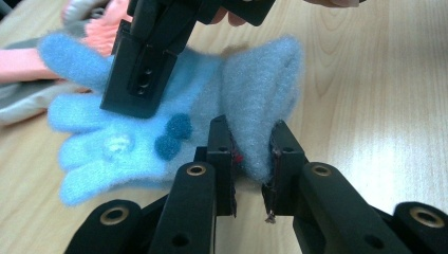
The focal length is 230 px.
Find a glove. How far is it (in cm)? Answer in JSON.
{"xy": [124, 150], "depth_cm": 9.7}
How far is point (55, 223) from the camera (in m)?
0.177
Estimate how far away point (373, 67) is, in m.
0.187
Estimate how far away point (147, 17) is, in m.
0.085
